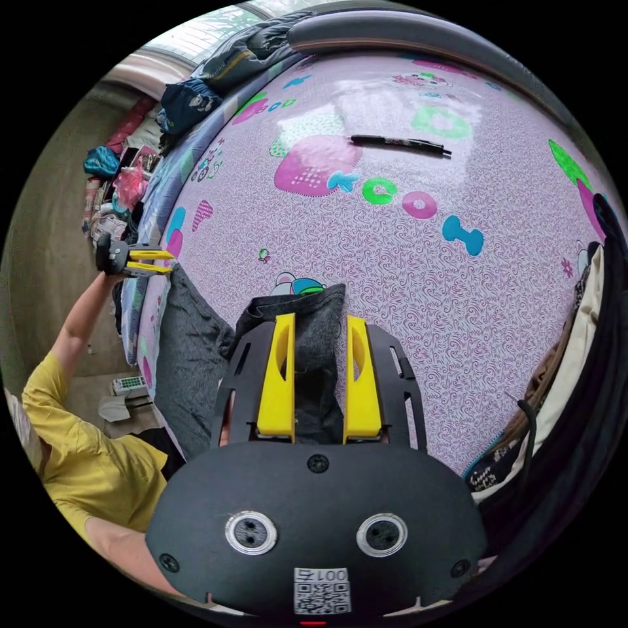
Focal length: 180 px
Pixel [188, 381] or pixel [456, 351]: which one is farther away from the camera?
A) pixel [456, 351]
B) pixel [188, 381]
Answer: B)
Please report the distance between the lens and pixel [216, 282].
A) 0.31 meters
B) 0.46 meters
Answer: A)
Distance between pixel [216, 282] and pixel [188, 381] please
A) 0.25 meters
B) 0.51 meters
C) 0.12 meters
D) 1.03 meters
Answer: A)
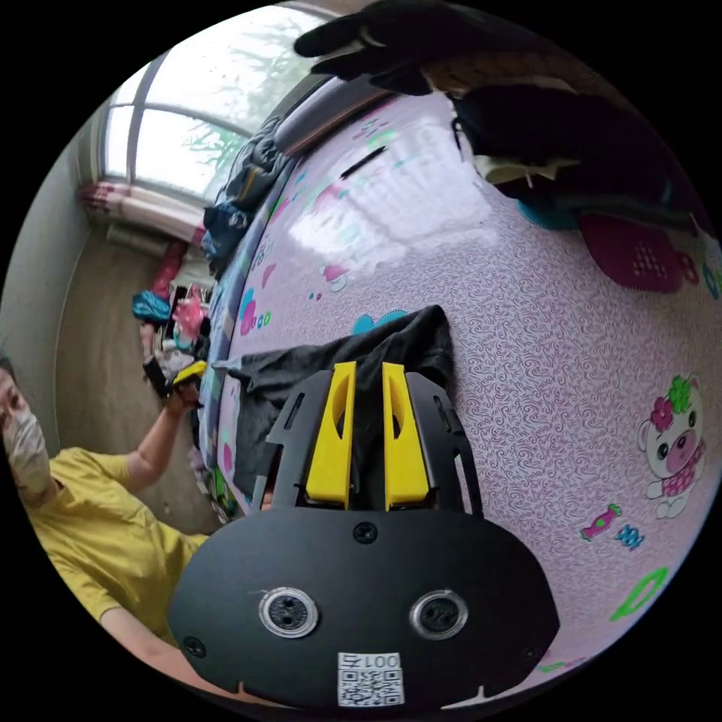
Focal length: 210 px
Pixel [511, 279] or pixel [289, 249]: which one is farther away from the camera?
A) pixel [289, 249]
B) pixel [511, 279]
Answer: A)
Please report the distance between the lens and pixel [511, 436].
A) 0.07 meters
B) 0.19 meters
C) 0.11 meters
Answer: B)
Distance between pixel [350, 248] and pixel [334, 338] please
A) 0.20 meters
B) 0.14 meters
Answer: A)
